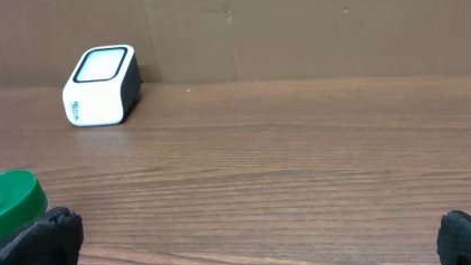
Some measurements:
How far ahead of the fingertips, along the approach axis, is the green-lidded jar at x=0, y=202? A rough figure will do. 6 inches
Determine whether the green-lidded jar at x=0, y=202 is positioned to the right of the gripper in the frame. no
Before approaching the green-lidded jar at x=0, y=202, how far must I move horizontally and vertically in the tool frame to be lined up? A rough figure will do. 8 inches to the left, 5 inches down
